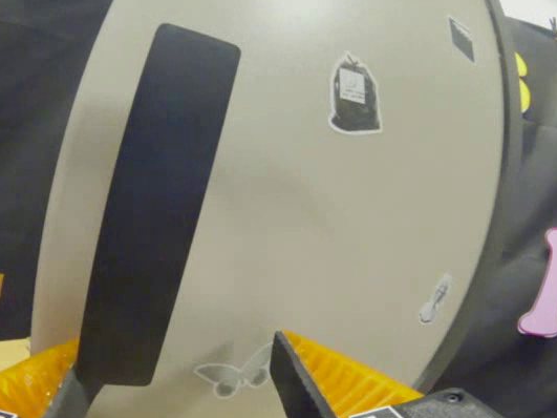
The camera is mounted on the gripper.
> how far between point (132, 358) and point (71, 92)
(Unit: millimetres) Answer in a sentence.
Taking depth into account, point (132, 358) and point (71, 92) are 879 mm apart.
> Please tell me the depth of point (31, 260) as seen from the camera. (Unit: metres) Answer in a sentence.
Point (31, 260) is at a depth of 0.644 m.
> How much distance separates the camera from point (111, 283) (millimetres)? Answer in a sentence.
The distance from the camera to point (111, 283) is 102 mm.
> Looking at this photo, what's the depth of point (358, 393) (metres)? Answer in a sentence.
Point (358, 393) lies at roughly 0.098 m from the camera.
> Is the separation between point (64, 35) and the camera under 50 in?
Yes
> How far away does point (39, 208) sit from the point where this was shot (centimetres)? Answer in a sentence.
The z-distance from the camera to point (39, 208) is 65.6 cm.
